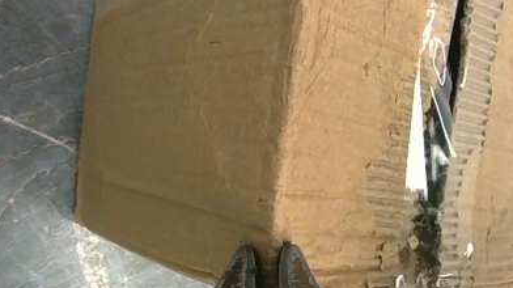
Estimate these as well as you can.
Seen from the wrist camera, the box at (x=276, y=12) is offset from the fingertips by 3mm right.
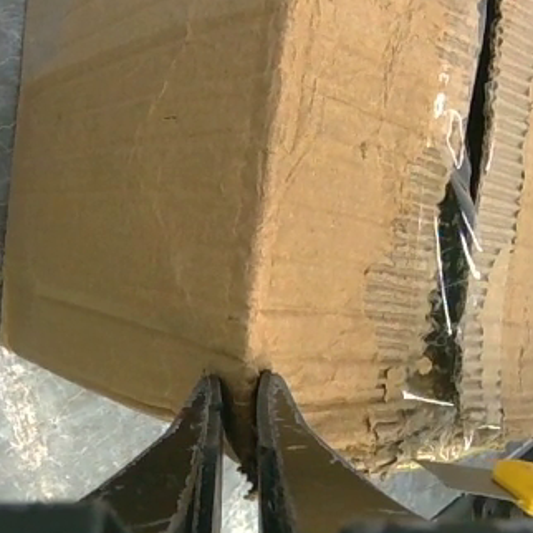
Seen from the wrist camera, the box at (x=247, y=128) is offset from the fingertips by 2mm right.
